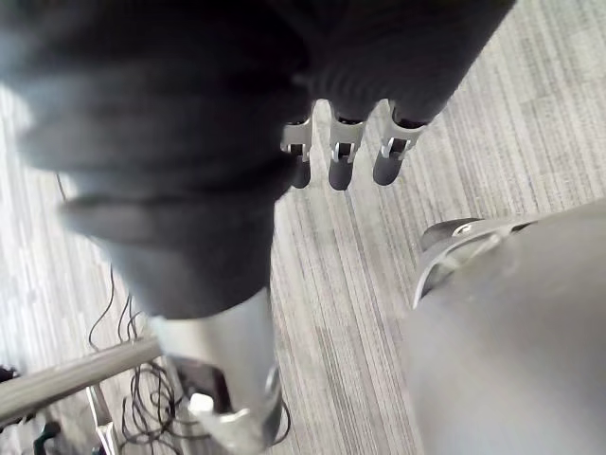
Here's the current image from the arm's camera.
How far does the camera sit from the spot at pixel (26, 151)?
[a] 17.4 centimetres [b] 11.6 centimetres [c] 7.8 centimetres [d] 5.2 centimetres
d

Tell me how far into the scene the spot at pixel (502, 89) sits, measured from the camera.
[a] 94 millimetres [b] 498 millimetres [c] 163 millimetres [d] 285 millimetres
b

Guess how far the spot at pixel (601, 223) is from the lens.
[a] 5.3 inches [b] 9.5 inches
a

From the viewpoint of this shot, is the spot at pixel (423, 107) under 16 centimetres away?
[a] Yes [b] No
a

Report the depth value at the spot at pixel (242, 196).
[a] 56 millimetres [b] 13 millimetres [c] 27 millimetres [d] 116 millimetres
a

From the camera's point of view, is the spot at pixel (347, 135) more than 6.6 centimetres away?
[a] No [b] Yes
b

